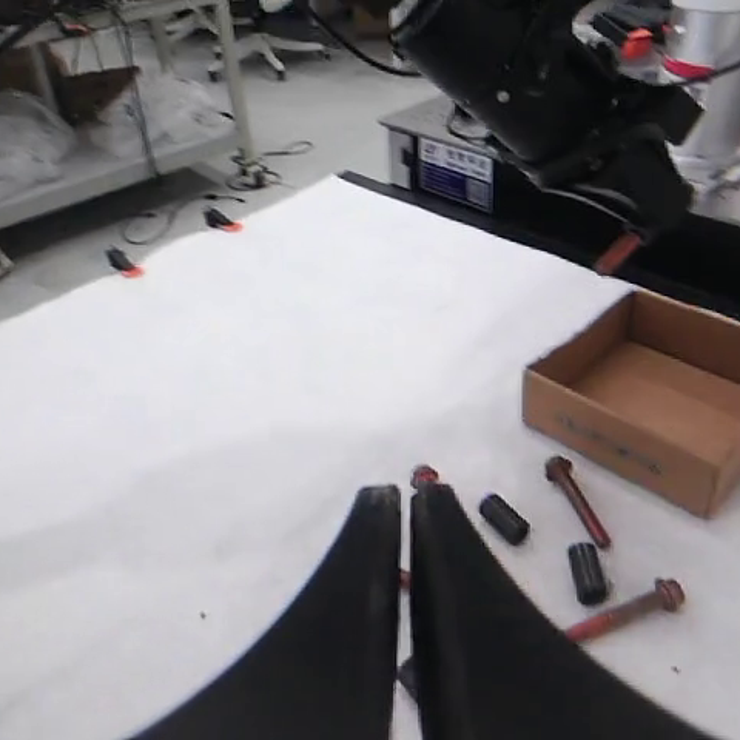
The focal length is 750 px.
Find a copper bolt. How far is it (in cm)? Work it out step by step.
Location: (665, 597)
Edges: (569, 627), (682, 590)
Span in the image = √((682 - 569)² + (627 - 590)²) = 119 px
True span ≈ 6.6 cm
Distance = focal length · true span / span in the image = 750 · 6.6 / 119 = 41.6 cm
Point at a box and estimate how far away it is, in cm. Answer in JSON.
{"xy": [668, 392], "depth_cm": 57.2}
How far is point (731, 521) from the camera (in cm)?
47.4
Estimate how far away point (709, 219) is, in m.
0.69
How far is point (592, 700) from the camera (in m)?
0.07
